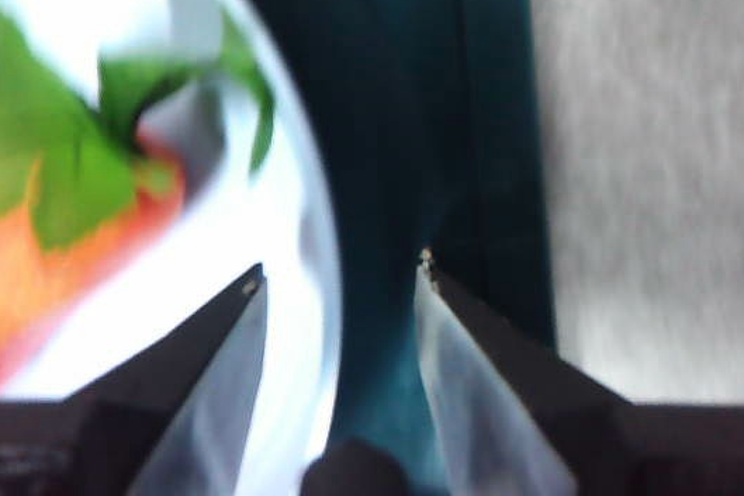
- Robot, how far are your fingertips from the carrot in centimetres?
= 8.0
